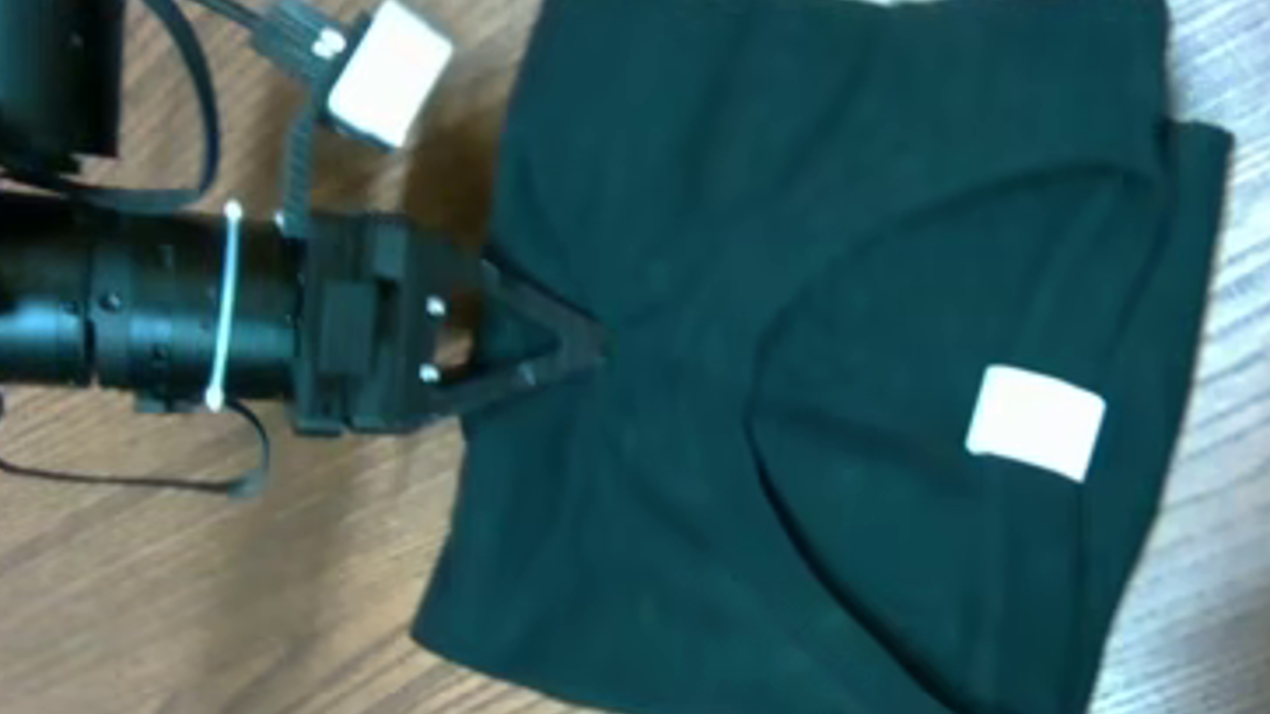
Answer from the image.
Of the small white tag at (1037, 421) and the fabric at (858, 201), the more compact one in real life is the small white tag.
Sliding the fabric at (858, 201) over to the small white tag would move it in the image in this vertical direction: down.
In order to be centred horizontally, the small white tag would have to be shifted to the left.
